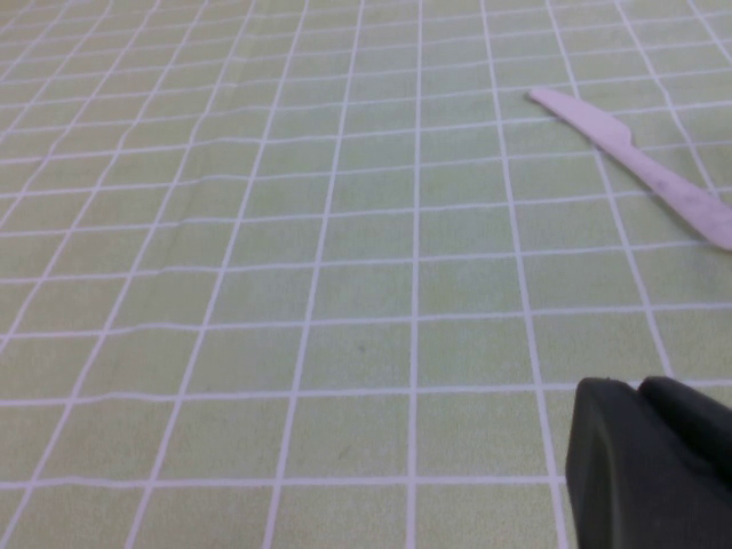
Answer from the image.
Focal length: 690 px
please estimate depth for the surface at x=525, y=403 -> around 0.269 m
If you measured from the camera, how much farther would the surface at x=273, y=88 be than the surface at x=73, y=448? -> around 0.219 m
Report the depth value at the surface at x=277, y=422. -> around 0.282 m
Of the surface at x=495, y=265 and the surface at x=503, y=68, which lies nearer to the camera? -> the surface at x=495, y=265
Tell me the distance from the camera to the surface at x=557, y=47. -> around 0.489 m
